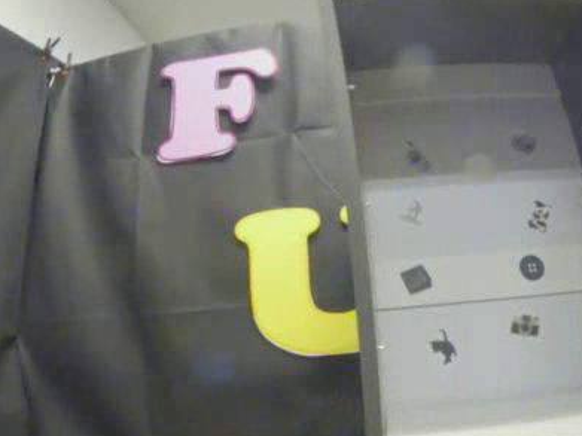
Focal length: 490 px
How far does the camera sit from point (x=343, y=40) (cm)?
around 68.5cm
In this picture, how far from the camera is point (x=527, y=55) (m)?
around 0.716m
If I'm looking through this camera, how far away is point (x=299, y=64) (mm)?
around 1157mm
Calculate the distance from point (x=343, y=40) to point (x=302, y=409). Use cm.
around 72.6cm
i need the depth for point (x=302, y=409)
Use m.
around 0.810m
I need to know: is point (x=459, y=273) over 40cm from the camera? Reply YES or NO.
YES
